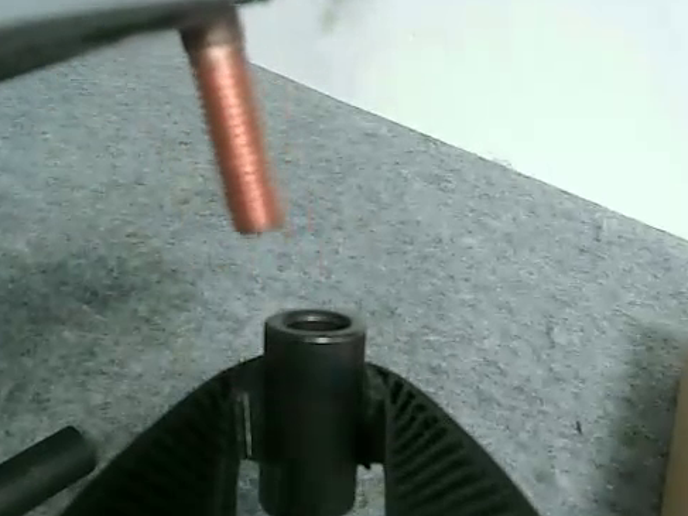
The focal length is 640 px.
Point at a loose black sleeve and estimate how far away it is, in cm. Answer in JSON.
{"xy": [30, 477], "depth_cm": 20.2}
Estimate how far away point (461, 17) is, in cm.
45.3
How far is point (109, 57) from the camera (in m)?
0.524
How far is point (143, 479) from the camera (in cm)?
8.9
